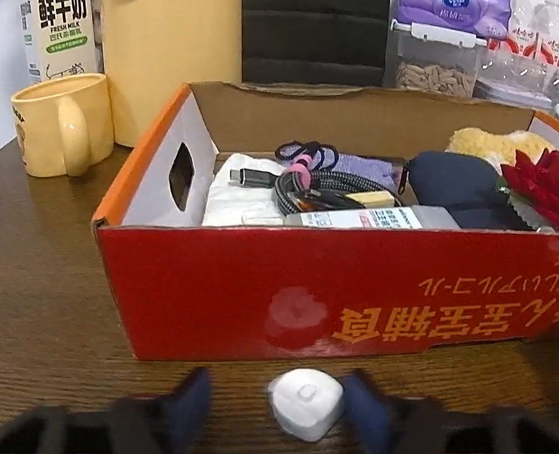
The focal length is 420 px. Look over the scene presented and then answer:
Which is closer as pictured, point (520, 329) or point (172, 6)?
point (520, 329)

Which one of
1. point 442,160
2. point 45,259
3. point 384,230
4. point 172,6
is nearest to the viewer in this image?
point 384,230

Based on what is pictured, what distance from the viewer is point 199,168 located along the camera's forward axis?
29.1 centimetres

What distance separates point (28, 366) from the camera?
16.6 cm

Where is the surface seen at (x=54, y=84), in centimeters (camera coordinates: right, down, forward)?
(-22.9, -15.4, 37.3)

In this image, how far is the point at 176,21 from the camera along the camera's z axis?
1.082ft

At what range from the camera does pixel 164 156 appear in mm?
221

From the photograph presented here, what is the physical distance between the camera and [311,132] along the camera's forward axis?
354 millimetres

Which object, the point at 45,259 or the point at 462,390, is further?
the point at 45,259

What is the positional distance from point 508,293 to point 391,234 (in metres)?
0.07

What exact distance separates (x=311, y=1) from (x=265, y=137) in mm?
219

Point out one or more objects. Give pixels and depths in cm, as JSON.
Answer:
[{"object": "red cardboard box", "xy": [396, 287], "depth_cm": 15.2}]

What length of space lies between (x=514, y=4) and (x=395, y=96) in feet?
1.25

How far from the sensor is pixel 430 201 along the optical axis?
240 millimetres

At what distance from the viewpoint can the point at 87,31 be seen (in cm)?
41.9

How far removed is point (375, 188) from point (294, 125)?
0.10 metres

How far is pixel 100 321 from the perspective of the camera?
195mm

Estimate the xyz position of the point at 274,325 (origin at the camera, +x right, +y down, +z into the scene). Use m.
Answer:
(-0.002, 0.038, 0.161)
